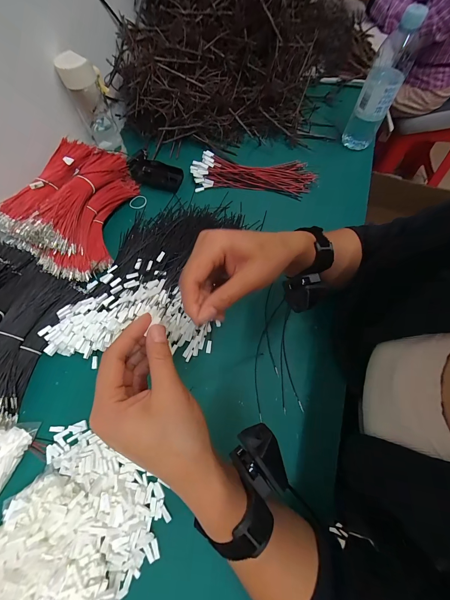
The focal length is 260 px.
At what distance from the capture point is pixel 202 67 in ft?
1.79

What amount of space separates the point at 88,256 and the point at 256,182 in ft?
1.21

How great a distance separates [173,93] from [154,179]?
17.5 cm

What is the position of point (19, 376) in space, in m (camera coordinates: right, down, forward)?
(-0.306, 0.113, 0.391)

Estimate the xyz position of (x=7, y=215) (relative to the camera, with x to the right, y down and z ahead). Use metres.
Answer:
(-0.339, -0.132, 0.404)

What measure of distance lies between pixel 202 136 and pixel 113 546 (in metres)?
0.73

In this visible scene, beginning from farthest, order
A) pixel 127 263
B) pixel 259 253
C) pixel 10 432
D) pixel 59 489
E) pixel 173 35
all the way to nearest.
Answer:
pixel 173 35 > pixel 127 263 > pixel 10 432 > pixel 59 489 > pixel 259 253

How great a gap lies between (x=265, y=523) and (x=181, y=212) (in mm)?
481

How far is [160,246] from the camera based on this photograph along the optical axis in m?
0.48

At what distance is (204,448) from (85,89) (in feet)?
2.03

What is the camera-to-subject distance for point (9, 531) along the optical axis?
309 millimetres

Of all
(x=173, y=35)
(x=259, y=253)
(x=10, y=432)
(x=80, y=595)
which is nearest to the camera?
(x=259, y=253)

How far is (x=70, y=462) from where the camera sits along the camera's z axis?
14.07 inches

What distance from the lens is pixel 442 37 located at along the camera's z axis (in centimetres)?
83.3

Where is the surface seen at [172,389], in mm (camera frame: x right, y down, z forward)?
(-39, 66, 196)

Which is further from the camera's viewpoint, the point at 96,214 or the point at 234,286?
the point at 96,214

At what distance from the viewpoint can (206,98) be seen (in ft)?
1.82

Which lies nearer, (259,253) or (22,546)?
(259,253)

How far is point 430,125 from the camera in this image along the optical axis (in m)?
1.16

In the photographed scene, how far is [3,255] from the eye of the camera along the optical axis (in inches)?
16.48

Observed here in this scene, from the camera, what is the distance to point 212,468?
0.625ft

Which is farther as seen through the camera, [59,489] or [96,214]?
[96,214]

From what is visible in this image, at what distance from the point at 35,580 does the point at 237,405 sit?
28.3 centimetres
